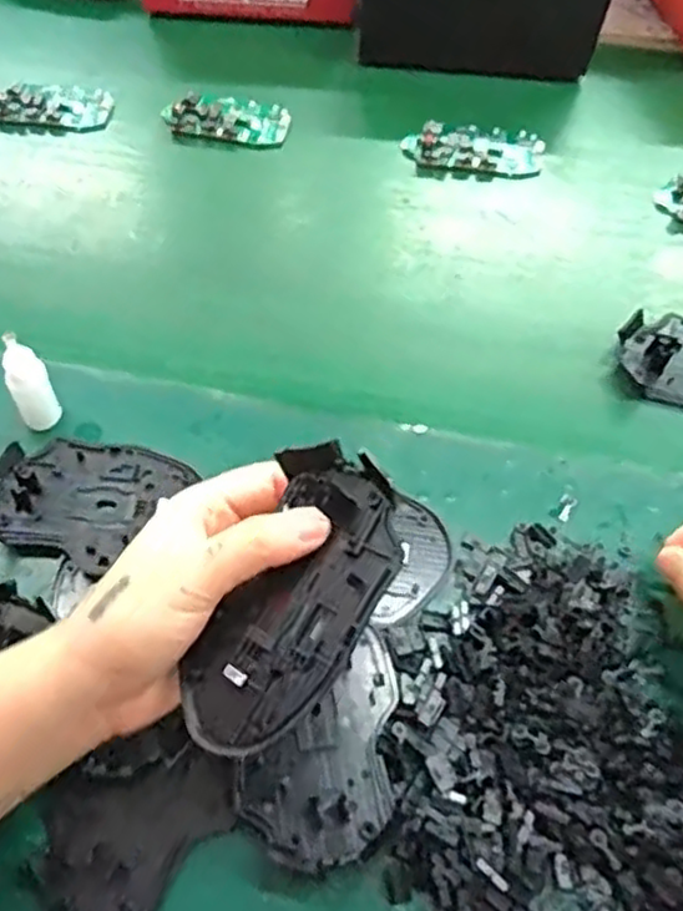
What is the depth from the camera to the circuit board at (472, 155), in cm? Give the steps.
Edge pixels: (400, 145), (542, 161)
Real size across the line of sight: about 10.6 cm
Apparent size = sqrt((542 - 400)^2 + (161 - 145)^2) = 143 px
Focal length: about 800 px
Depth = focal length * real size / apparent size = 800 * 10.6 / 143 = 59.3 cm
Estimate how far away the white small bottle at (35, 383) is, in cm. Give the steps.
Edge pixels: (8, 332), (47, 431)
Real size across the line of sight: about 5.8 cm
Apparent size = sqrt((47 - 8)^2 + (431 - 332)^2) = 106 px
Depth = focal length * real size / apparent size = 800 * 5.8 / 106 = 43.8 cm
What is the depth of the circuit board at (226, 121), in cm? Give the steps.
Edge pixels: (163, 112), (289, 131)
Real size across the line of sight: about 9.9 cm
Apparent size = sqrt((289 - 163)^2 + (131 - 112)^2) = 127 px
Depth = focal length * real size / apparent size = 800 * 9.9 / 127 = 62.4 cm
